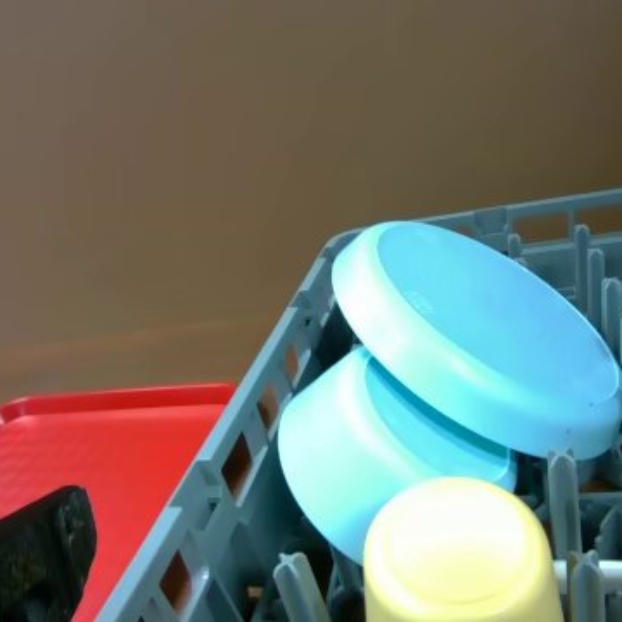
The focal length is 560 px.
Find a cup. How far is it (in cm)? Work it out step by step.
Position in the image: (462, 545)
Edge pixels: (365, 549), (550, 549)
Size in pixels = 550 − 365 = 185 px
Real size ≈ 5.6 cm
Depth = focal length × real size / size in pixels = 560 × 5.6 / 185 = 17.0 cm
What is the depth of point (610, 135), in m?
0.55
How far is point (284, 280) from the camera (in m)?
0.65
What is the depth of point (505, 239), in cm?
51.0
